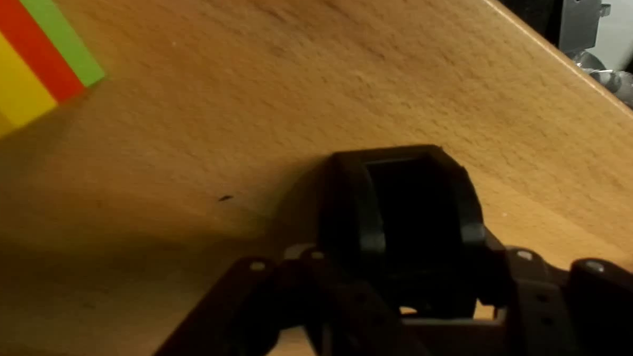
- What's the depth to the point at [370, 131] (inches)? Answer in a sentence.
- The depth at the point at [370, 131] is 5.9 in.
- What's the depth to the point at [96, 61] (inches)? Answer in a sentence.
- The depth at the point at [96, 61] is 4.8 in.
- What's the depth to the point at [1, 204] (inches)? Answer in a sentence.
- The depth at the point at [1, 204] is 5.4 in.
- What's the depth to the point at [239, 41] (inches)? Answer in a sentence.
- The depth at the point at [239, 41] is 5.0 in.
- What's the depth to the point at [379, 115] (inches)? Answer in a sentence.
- The depth at the point at [379, 115] is 5.8 in.
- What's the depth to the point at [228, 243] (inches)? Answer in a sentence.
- The depth at the point at [228, 243] is 6.3 in.
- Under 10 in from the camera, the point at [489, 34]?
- yes
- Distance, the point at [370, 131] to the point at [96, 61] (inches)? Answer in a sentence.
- Between the point at [370, 131] and the point at [96, 61], the distance is 3.7 in.
